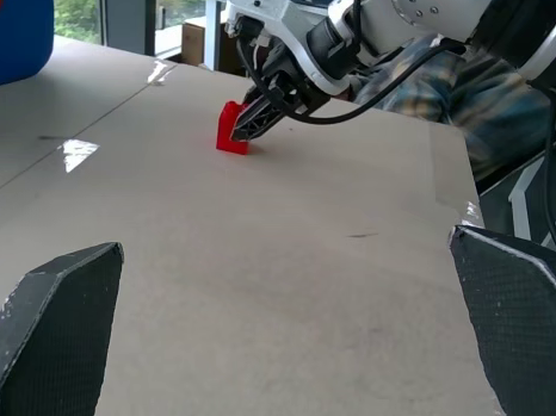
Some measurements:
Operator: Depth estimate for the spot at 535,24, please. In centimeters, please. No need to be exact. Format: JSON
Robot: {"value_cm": 29}
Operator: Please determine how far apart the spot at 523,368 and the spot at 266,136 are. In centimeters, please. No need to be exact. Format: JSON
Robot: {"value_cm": 40}
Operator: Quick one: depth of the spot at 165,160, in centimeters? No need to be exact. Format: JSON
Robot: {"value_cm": 40}
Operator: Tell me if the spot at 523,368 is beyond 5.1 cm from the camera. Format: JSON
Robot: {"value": true}
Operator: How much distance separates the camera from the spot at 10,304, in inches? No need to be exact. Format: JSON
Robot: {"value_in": 3}
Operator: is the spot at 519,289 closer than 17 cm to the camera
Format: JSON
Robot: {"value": true}
